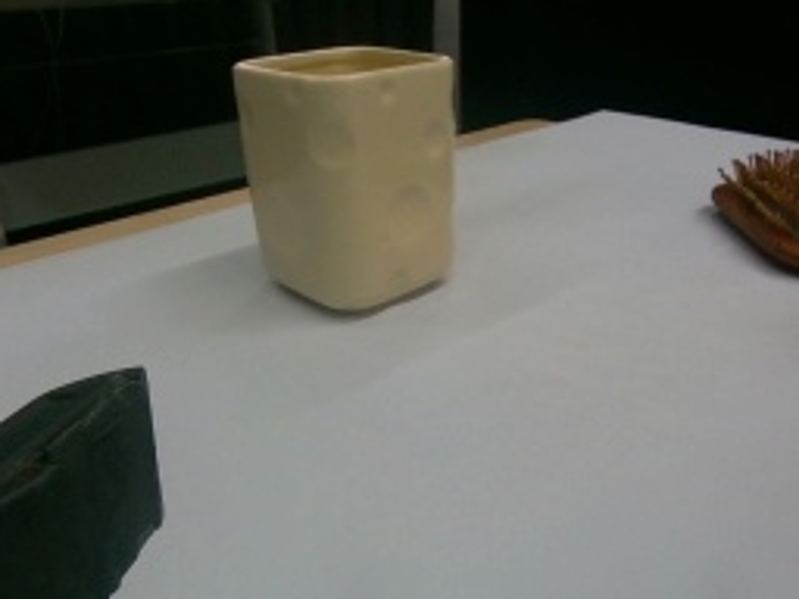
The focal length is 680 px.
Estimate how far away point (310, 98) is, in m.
0.279
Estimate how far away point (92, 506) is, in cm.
7.4
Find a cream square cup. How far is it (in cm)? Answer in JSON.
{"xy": [348, 107], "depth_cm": 27.9}
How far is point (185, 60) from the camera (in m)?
1.743
